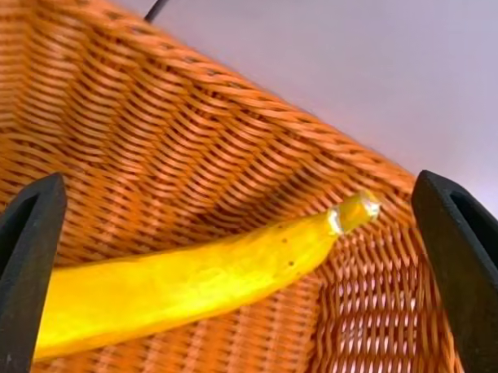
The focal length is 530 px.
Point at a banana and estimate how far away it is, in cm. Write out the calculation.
Position in the image: (187, 285)
Edges: (198, 245), (216, 315)
Span in pixels = sqrt((216 - 198)^2 + (315 - 245)^2) = 72 px
Actual span ≈ 3.4 cm
Distance from the camera = focal length * actual span / span in pixels = 530 * 3.4 / 72 = 25.0 cm
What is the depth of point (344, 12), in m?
0.217
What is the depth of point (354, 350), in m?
0.300
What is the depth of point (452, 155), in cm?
29.1
